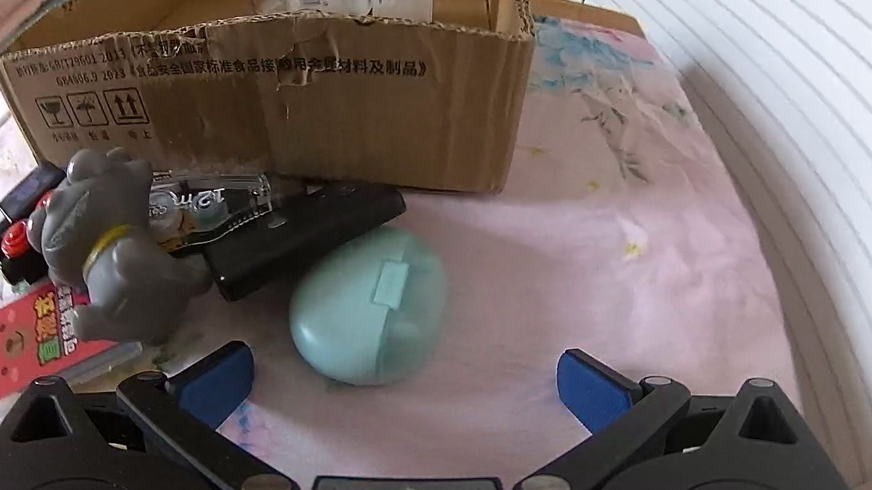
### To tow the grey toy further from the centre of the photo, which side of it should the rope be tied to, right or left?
Left

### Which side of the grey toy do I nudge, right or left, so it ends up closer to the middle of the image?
Left

